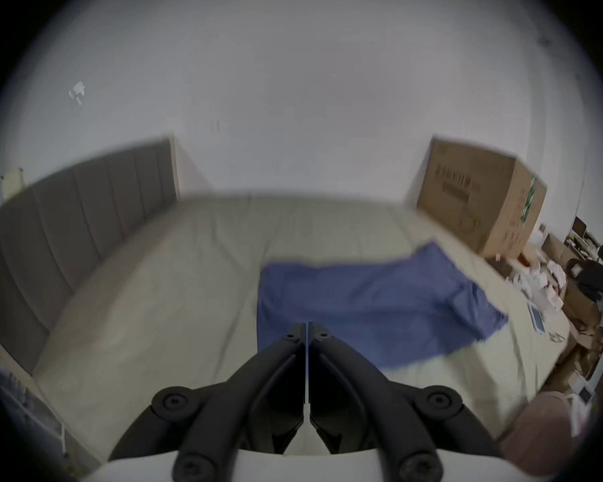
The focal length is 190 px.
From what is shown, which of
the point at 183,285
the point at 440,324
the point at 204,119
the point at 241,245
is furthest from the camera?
the point at 204,119

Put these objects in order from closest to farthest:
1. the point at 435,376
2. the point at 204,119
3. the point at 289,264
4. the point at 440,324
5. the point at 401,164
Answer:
the point at 435,376, the point at 440,324, the point at 289,264, the point at 204,119, the point at 401,164

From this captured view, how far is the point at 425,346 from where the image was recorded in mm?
288

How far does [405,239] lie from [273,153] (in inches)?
30.18

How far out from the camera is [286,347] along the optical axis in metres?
0.08

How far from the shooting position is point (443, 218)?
0.89m

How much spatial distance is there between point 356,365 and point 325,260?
0.47m

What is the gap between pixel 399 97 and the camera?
0.78 metres

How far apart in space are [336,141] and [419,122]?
0.55 metres

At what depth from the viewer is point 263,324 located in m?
0.33

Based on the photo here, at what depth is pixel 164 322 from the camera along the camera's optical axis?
0.30 metres

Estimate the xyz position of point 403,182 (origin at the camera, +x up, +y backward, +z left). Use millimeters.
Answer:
(373, -1046, -633)

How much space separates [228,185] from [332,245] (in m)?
0.74

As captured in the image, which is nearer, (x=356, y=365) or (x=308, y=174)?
(x=356, y=365)

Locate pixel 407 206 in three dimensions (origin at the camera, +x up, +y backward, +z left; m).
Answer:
(0.228, -1.113, -0.694)

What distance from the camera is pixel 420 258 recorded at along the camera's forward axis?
0.56 meters

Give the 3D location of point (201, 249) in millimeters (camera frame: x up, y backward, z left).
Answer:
(-24, -536, 306)

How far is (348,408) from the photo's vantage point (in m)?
0.05

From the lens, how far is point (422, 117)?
83.1 cm

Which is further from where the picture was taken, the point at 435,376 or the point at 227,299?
the point at 227,299

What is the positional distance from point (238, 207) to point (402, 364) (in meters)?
0.86

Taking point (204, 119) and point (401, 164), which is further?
point (401, 164)

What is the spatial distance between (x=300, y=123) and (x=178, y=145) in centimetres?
69.4
